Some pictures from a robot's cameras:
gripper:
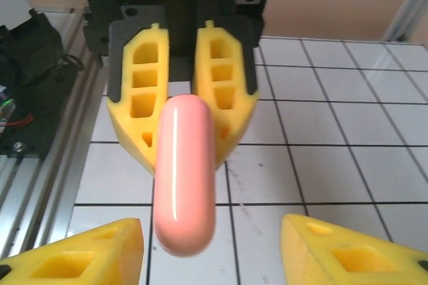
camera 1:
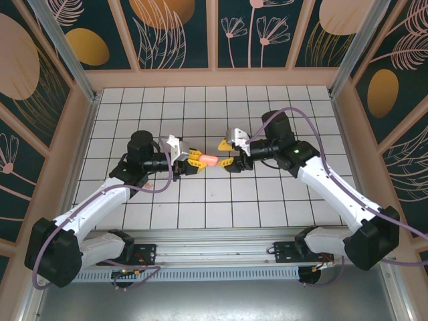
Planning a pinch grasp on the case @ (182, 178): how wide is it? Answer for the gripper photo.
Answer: Best guess: 0.8 inches.
